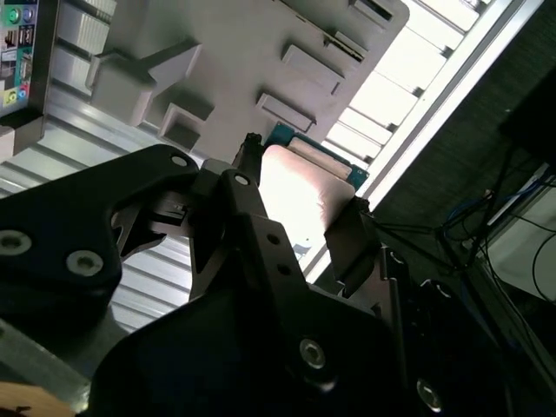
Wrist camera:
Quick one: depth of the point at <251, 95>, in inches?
12.8 in
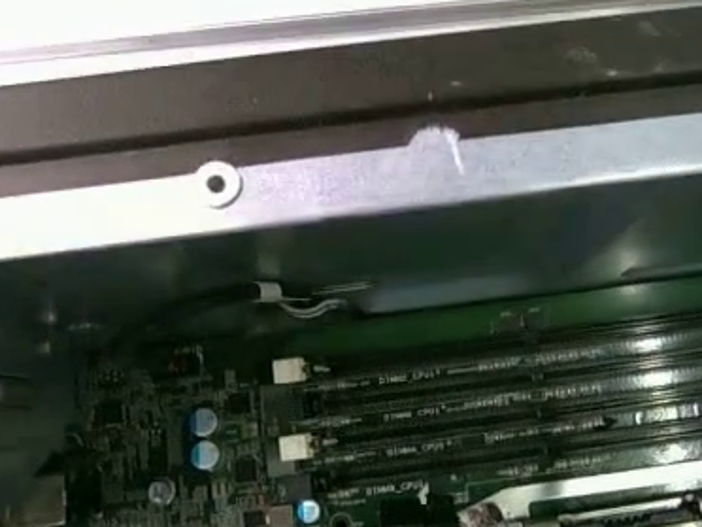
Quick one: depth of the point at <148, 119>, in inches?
3.1 in
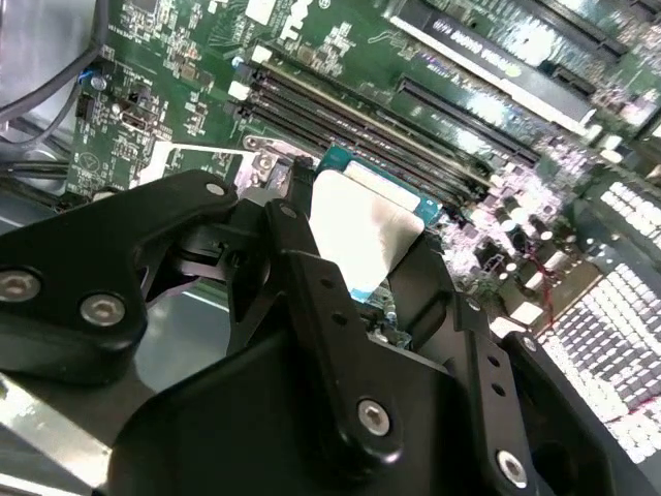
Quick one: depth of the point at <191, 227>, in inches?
3.8 in
